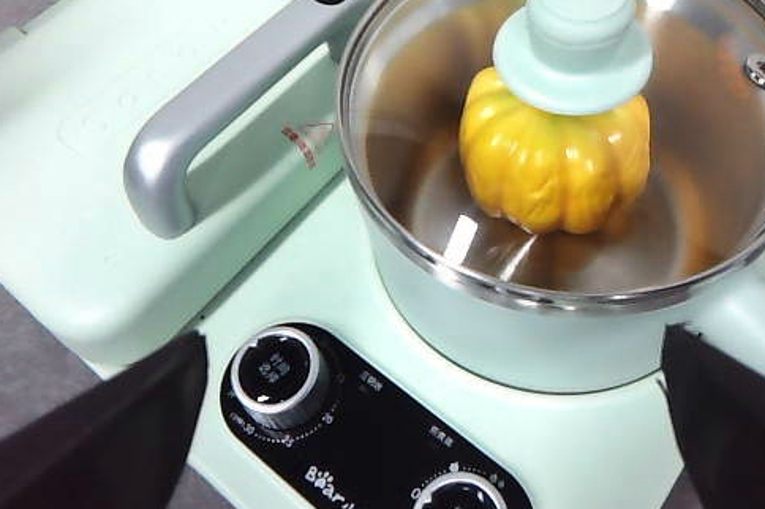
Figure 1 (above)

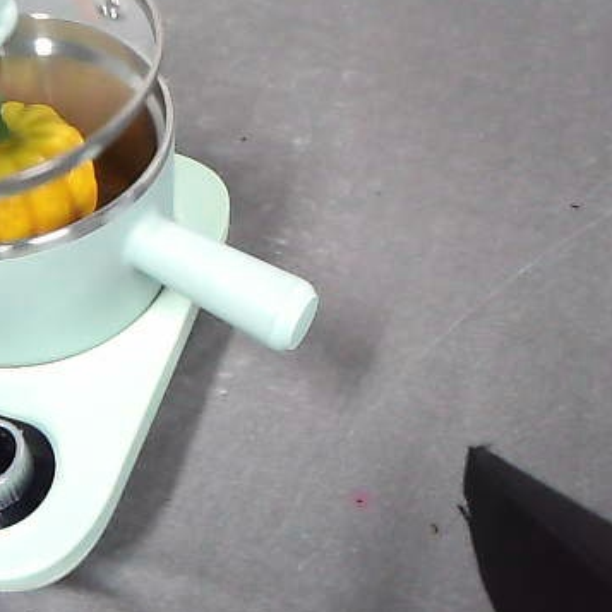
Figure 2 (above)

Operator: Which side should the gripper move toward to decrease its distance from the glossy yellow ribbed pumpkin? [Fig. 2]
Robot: left
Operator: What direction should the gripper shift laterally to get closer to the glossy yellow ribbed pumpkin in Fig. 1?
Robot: right
